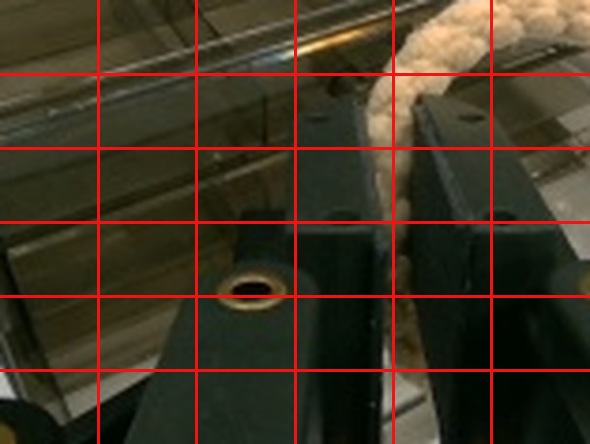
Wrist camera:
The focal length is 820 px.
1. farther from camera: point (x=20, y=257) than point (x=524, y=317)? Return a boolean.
True
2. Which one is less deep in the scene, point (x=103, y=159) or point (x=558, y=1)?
point (x=558, y=1)
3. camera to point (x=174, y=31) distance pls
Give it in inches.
10.1
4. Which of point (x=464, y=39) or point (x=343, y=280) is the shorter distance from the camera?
point (x=343, y=280)
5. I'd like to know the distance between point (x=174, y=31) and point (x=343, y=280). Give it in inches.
7.5
